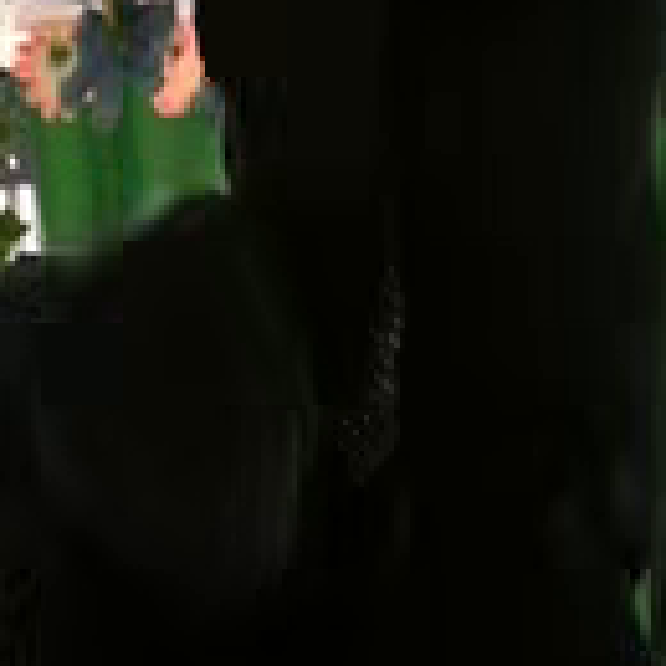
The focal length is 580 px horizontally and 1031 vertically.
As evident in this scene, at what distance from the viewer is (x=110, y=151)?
1459 mm

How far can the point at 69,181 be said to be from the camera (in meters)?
1.452

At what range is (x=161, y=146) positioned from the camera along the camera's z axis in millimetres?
1474

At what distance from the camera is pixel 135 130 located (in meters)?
1.461
